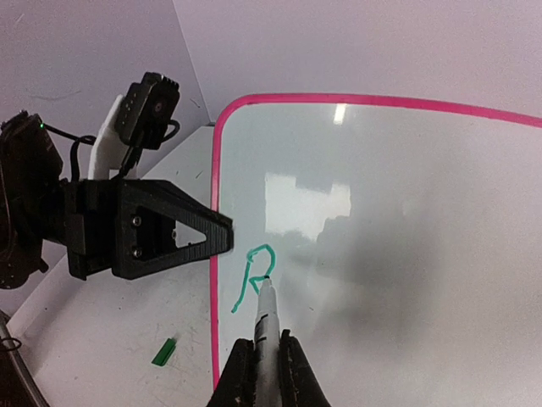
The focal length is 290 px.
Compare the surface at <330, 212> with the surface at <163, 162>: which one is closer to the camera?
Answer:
The nearer one is the surface at <330, 212>.
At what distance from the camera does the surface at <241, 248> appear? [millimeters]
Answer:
That's 168 mm.
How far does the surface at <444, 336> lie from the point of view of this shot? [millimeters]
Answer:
135 mm or so.
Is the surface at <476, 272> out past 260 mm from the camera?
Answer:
Nope.
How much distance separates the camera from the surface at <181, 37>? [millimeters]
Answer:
Around 674 mm.
